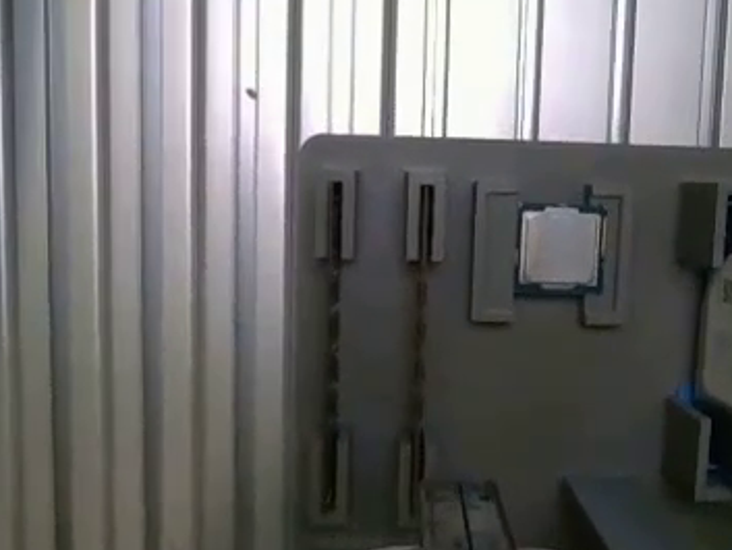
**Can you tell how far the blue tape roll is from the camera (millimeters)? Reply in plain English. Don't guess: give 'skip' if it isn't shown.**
skip

**Find a processor chip and give the pixel. Don't guess: give 'skip' if it isn't shown.**
x=556, y=248

